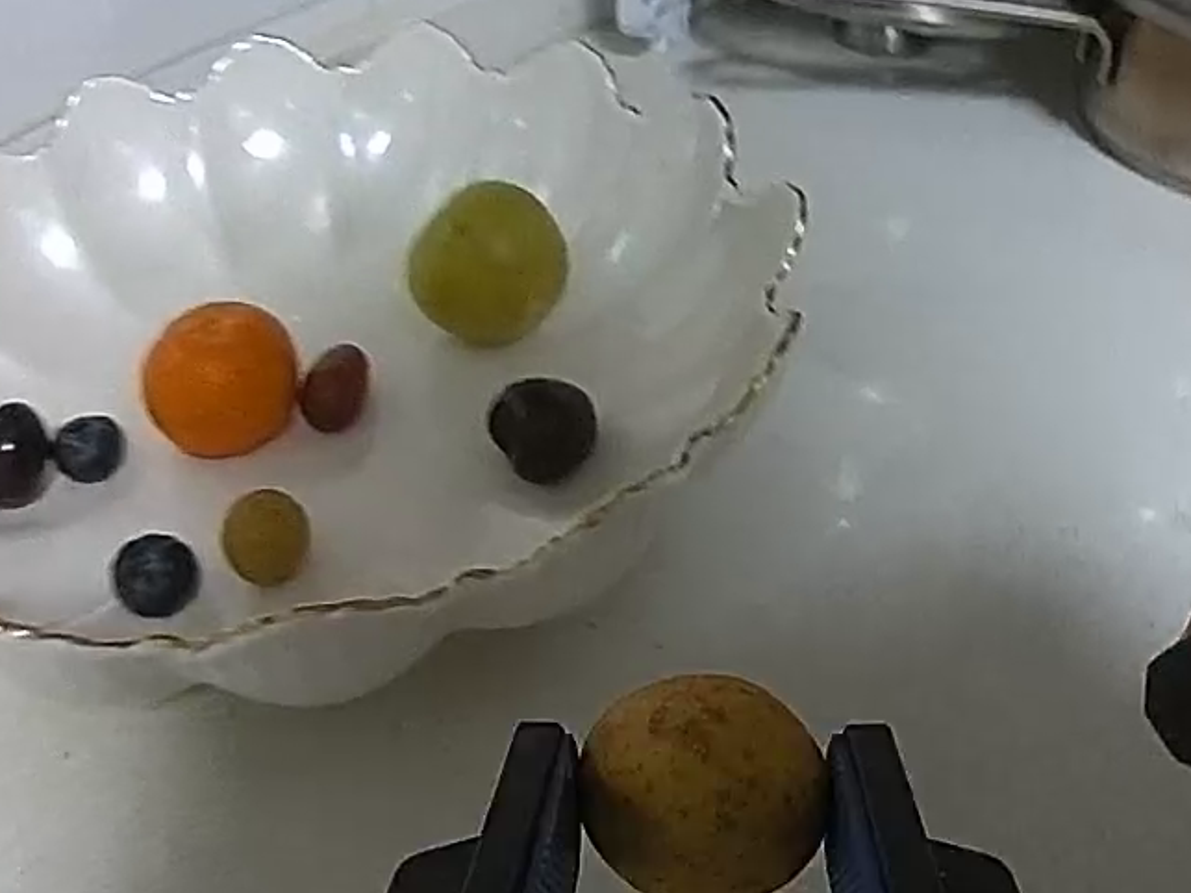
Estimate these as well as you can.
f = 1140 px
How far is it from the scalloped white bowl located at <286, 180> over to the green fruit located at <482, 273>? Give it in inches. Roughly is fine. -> 4
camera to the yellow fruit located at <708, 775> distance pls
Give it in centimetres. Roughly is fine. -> 11
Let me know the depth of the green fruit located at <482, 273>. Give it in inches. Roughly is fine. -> 13
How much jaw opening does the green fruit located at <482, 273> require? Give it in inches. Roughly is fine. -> 2
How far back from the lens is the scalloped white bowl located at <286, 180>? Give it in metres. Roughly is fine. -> 0.38
